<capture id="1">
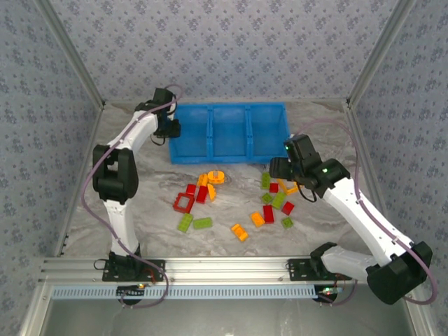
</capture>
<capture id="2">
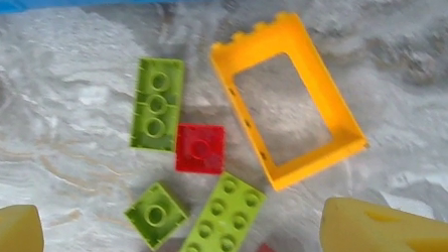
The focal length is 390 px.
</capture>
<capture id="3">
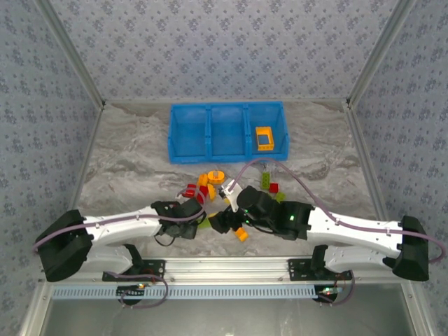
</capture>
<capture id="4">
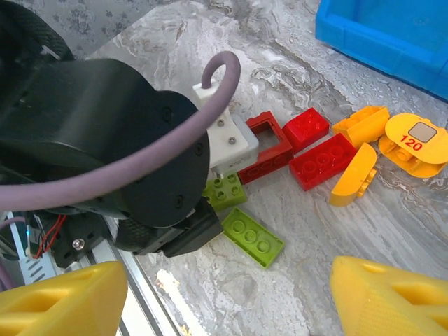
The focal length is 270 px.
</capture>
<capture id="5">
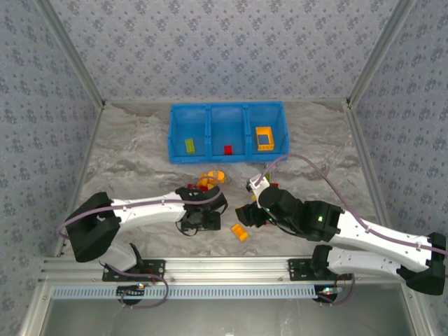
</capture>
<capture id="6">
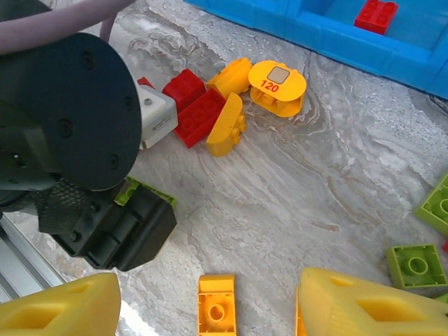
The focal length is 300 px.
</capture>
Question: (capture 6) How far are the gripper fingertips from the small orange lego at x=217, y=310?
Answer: roughly 0.182 metres

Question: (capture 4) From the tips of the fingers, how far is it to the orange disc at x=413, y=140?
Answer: roughly 0.247 metres

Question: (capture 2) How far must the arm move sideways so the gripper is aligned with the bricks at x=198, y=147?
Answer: right by 0.014 metres

